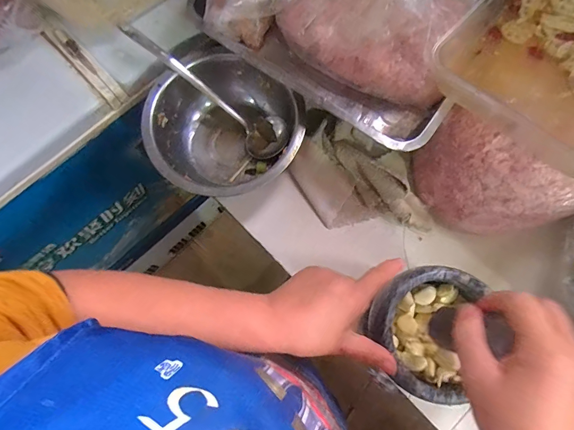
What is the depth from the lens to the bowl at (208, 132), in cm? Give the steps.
Edges: (141, 128), (305, 129)
Actual span across the view ≈ 24.5 cm
Span in pixels = √((305 − 141)² + (129 − 128)²) = 164 px
Focal length ≈ 380 px
Distance = focal length × actual span / span in pixels = 380 × 24.5 / 164 = 56.8 cm
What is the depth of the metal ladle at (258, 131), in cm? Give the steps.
Edges: (118, 28), (287, 133)
Actual span across the view ≈ 29.5 cm
Span in pixels = √((287 − 118)² + (133 − 28)²) = 199 px
Distance = focal length × actual span / span in pixels = 380 × 29.5 / 199 = 56.3 cm
